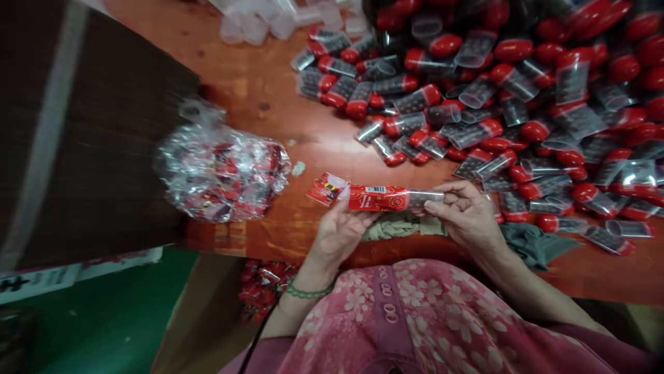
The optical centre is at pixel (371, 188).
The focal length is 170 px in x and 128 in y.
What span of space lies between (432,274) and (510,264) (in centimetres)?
9.3

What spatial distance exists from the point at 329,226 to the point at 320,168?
0.16 m

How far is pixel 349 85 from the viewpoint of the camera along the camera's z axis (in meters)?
0.29

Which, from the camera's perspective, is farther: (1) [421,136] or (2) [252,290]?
(2) [252,290]

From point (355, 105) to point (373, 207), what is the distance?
222mm

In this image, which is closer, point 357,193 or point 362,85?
point 357,193

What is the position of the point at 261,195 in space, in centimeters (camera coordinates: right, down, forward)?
(-20.1, 1.6, 30.6)

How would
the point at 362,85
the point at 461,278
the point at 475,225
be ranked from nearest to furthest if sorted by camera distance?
the point at 475,225
the point at 461,278
the point at 362,85

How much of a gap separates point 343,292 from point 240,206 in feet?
0.87

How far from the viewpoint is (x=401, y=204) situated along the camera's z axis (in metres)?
0.20

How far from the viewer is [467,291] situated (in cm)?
19.5

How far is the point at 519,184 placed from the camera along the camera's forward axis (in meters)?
0.28

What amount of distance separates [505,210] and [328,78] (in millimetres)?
436

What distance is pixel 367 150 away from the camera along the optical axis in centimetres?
31.3

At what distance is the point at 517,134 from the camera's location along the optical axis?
0.829 feet

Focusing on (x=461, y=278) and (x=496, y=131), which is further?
(x=496, y=131)

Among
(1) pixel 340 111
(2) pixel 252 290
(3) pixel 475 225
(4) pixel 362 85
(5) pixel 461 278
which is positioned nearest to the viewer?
(3) pixel 475 225

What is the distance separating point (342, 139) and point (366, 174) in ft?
0.32

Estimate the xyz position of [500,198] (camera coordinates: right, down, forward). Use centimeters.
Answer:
(23.0, 2.2, 29.5)

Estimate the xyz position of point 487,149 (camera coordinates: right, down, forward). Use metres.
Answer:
(0.188, -0.083, 0.269)

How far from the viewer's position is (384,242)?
0.996 feet

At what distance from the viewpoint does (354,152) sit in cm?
31.4

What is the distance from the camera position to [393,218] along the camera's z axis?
0.947ft
